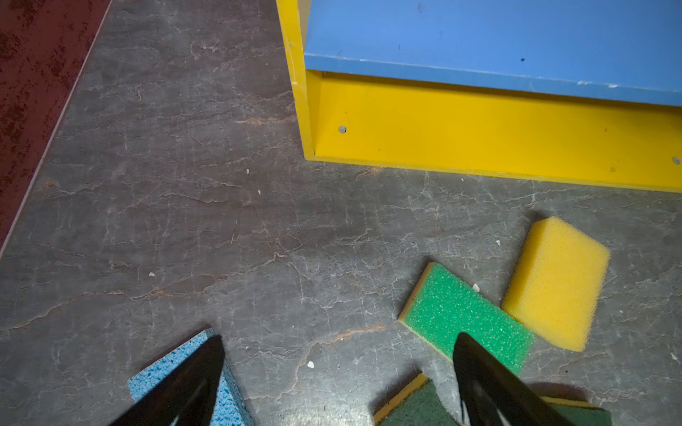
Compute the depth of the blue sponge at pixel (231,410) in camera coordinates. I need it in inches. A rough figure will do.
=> Its depth is about 8in.
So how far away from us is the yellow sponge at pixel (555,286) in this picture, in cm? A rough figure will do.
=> Close to 24cm.
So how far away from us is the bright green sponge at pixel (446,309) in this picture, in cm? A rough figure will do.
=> Roughly 24cm.
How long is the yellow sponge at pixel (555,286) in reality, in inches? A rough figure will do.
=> I'd say 5in.
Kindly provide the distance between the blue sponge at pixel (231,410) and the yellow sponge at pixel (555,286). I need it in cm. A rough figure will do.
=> Around 33cm, point to point.
